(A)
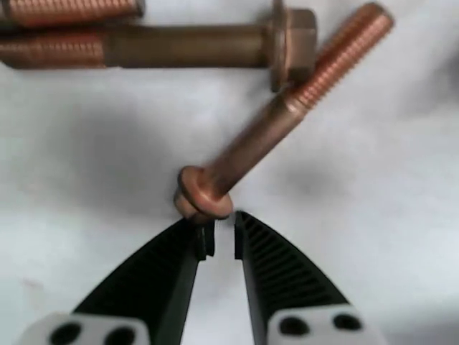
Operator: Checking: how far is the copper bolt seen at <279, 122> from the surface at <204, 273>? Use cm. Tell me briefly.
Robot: Roughly 8.3 cm in a straight line.
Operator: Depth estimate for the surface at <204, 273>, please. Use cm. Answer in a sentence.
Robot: The camera is 14.5 cm from the surface at <204, 273>.
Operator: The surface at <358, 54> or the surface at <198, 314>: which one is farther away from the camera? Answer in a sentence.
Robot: The surface at <198, 314> is the more distant one.
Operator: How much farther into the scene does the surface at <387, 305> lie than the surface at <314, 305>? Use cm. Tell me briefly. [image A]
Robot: Looks like 7.6 cm.
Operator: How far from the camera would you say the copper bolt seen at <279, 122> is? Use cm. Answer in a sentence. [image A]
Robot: I'd estimate 9.2 cm.
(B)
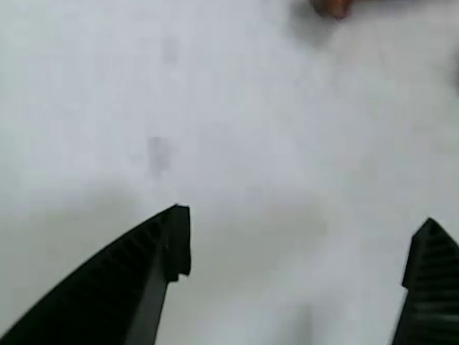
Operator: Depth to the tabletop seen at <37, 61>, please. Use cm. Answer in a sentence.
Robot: It's about 16.1 cm away.
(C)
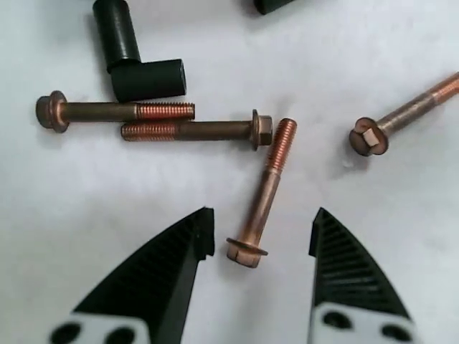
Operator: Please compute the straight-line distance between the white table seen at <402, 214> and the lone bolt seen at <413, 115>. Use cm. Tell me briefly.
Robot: Around 5.1 cm, point to point.
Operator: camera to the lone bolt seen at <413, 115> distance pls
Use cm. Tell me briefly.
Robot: Close to 16.5 cm.
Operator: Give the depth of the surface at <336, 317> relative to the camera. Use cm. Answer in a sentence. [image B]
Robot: I'd estimate 14.5 cm.
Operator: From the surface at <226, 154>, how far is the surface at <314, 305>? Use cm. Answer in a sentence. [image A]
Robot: That's roughly 5.0 cm.
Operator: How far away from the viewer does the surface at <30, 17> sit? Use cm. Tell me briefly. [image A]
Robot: Roughly 7.1 cm from the viewpoint.
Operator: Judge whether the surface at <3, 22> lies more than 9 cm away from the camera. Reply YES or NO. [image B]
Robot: YES.
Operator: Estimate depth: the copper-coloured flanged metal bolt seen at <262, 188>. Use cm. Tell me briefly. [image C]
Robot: 16.1 cm or so.
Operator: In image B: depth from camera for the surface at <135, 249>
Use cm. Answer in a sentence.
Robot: I'd say 11.2 cm.
